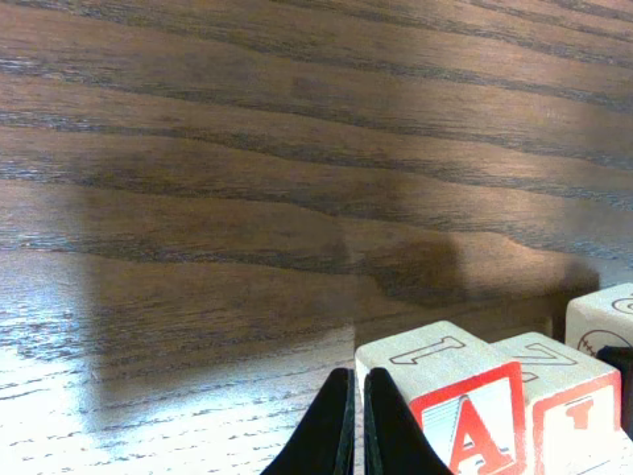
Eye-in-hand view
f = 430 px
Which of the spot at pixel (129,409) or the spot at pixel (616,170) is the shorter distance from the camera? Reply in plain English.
The spot at pixel (129,409) is closer.
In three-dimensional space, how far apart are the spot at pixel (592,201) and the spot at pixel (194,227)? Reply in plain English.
Somewhere around 0.121 meters.
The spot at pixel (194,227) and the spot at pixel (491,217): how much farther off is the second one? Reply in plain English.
Around 0.021 meters, I think.
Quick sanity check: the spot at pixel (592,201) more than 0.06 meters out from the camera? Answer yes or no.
yes
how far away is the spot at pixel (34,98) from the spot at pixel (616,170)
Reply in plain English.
Close to 0.160 meters.
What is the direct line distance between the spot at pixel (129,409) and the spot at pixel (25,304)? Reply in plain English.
~0.032 meters
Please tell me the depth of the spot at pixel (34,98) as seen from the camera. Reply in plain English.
Around 0.088 meters.
